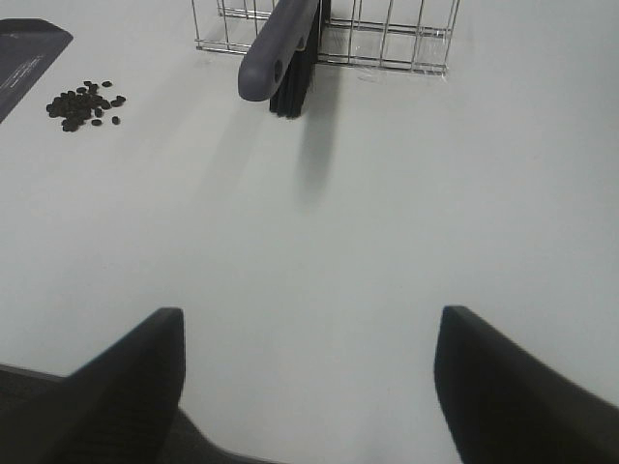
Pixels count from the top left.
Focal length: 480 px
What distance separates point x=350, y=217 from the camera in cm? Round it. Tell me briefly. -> Estimated at 43 centimeters.
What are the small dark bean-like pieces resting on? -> The white surface
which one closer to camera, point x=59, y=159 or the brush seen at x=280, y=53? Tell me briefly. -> the brush seen at x=280, y=53
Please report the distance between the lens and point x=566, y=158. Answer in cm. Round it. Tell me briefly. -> Approximately 48 centimeters.
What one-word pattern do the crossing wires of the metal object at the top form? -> Grid
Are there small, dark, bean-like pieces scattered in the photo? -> Yes, there is a small pile of them.
